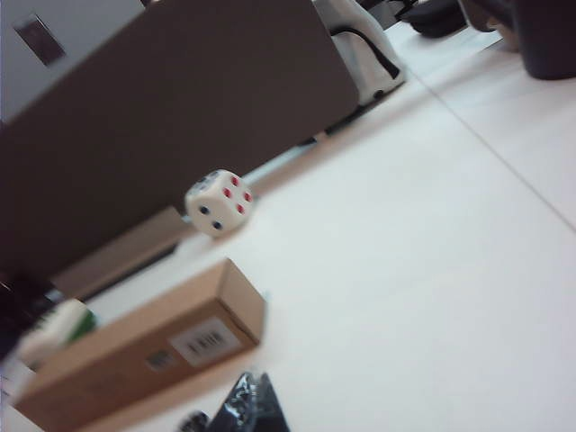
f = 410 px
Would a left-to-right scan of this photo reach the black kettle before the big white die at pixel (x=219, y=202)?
No.
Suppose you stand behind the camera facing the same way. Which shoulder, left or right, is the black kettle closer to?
Right.
